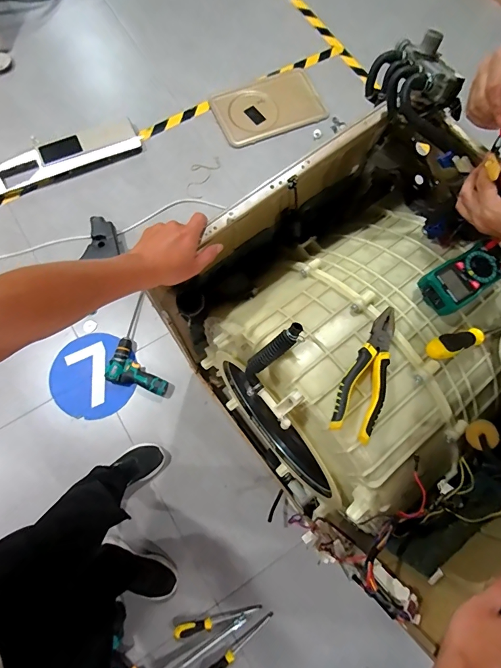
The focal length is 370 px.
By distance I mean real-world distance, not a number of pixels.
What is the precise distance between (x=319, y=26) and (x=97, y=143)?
1109 mm

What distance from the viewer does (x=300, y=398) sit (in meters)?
0.521

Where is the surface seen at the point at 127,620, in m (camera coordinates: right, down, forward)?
(-0.347, 0.807, 1.040)

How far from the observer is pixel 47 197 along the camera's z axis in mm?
1422

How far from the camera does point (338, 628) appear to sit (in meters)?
1.094

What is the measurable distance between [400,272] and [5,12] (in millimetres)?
1990

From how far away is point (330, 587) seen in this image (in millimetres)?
1152

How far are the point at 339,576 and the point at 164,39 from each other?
2.185m

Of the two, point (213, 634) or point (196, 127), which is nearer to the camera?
point (213, 634)

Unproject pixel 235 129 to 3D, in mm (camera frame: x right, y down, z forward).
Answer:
(-60, -830, 1504)

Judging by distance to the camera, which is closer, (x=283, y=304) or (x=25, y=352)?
(x=283, y=304)

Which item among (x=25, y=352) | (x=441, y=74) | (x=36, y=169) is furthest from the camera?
(x=36, y=169)

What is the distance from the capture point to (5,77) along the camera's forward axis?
151.6 centimetres

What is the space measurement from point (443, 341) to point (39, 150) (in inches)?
60.19

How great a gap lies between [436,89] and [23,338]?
0.610 m

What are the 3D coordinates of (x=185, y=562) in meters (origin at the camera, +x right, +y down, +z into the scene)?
(-0.193, 0.680, 1.101)

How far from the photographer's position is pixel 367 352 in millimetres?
509

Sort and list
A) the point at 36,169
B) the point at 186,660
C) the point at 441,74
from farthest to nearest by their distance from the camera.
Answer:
the point at 36,169
the point at 186,660
the point at 441,74

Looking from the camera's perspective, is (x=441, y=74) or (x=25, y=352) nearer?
(x=441, y=74)

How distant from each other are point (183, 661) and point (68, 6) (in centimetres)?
246.7

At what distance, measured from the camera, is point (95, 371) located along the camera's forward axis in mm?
1242

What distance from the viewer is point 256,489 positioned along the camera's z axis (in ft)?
3.831

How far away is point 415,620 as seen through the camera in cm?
46.7
